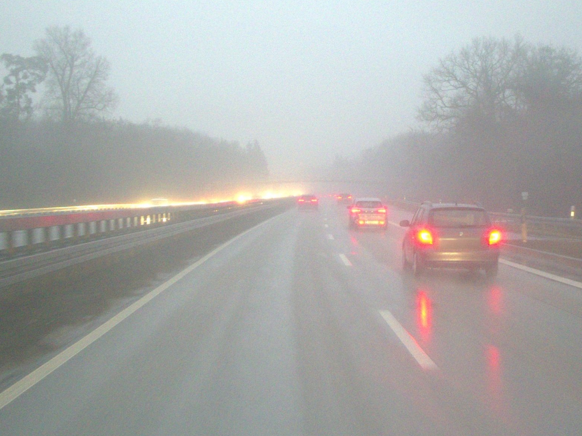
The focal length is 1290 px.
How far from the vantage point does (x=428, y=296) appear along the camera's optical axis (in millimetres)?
23439

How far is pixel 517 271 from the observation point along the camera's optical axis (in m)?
23.3

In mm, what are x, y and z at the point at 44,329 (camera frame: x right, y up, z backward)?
(-2775, -1249, -14492)

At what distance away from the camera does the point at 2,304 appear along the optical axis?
54.3 ft

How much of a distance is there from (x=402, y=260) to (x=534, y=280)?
240 cm

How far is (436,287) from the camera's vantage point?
23410mm

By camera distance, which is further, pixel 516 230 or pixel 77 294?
pixel 516 230

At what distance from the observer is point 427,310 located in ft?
76.9

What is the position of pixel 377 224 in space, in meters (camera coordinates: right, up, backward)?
(3.79, -0.28, -56.50)

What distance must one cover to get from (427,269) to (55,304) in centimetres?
821

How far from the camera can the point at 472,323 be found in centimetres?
2338

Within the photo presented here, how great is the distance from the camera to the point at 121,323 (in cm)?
1541

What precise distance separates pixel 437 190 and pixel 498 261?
1685 millimetres

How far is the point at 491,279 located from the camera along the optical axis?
23.4 metres

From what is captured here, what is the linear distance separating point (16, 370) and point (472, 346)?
1342 cm

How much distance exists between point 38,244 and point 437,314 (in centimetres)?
786

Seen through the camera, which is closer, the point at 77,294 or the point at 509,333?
the point at 77,294

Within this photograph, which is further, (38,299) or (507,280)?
(507,280)

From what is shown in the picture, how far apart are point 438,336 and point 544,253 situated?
2.44 m

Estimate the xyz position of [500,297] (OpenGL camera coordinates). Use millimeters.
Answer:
(3777, -1430, -23222)

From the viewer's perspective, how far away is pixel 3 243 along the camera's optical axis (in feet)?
53.7
